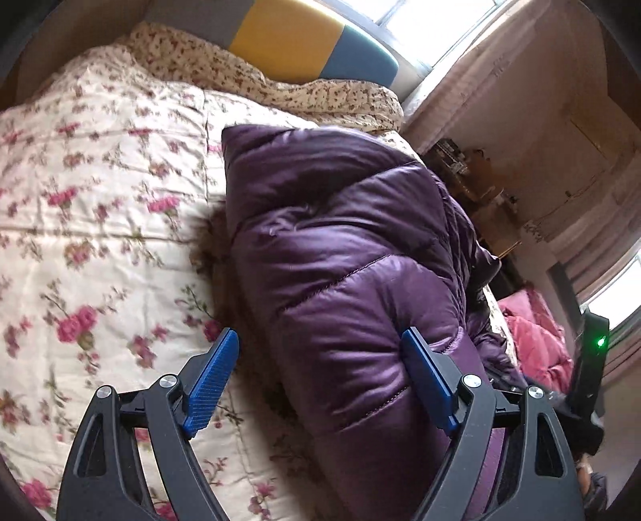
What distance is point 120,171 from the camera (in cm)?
15.9

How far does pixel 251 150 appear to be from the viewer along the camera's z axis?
15.4 centimetres

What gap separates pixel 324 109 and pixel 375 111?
0.805 feet

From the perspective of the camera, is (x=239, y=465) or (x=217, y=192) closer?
(x=239, y=465)

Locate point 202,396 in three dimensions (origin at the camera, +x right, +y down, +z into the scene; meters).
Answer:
(-0.041, 0.045, 0.071)

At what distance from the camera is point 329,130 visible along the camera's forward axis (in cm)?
15.3

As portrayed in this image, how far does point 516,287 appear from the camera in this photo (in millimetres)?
1897

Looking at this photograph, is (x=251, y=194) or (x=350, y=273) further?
(x=251, y=194)

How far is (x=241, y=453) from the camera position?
0.353ft

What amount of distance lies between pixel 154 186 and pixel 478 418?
260 millimetres

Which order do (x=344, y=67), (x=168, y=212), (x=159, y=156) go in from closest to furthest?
(x=168, y=212) → (x=159, y=156) → (x=344, y=67)

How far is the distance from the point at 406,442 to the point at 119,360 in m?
0.15

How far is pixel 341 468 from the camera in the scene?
90 mm

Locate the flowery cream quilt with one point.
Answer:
[100, 200]

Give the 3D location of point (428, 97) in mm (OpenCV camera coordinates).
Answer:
(614, -964, 1055)

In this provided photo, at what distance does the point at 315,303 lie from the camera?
110 mm

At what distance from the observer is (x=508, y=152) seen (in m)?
1.79

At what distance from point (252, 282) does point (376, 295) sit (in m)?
0.07
